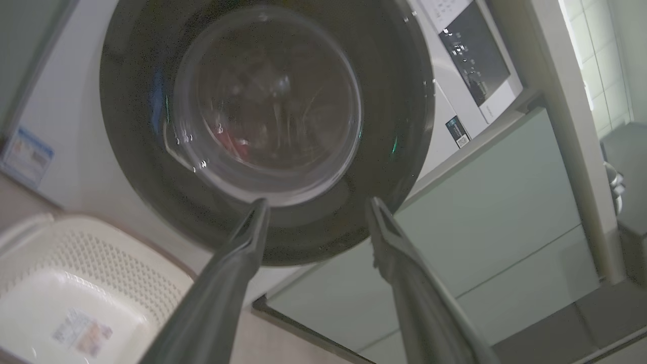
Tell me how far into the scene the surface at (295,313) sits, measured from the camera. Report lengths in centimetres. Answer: 70.0
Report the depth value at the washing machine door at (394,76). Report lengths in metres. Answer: 0.365
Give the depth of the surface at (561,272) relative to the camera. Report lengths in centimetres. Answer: 71.1
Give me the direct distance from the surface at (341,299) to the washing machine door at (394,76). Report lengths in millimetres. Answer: 583
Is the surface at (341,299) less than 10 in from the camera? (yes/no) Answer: no
